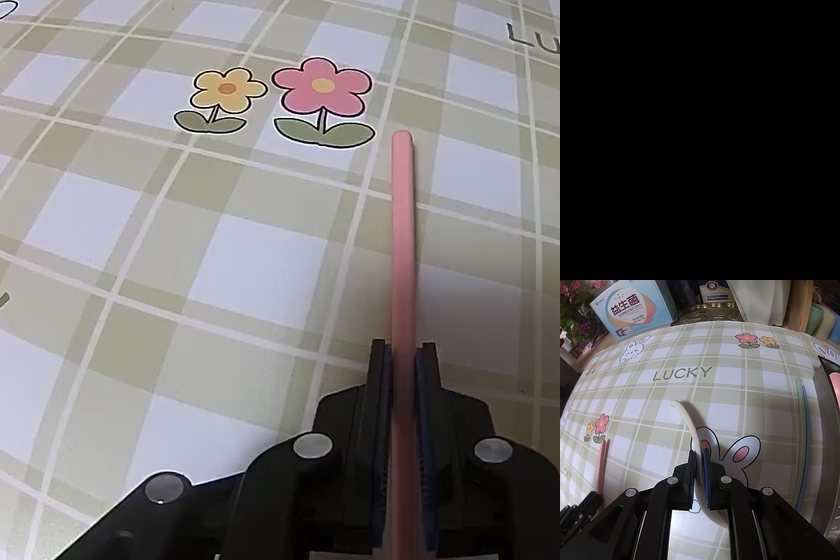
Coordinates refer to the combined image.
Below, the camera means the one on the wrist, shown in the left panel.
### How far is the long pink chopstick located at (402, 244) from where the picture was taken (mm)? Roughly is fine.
149

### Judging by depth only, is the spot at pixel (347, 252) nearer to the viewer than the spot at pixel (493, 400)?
no

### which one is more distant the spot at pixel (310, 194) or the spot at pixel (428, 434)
spot at pixel (310, 194)

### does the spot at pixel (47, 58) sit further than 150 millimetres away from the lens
yes

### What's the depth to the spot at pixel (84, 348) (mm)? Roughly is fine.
135

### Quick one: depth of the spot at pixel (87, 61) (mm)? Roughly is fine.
197

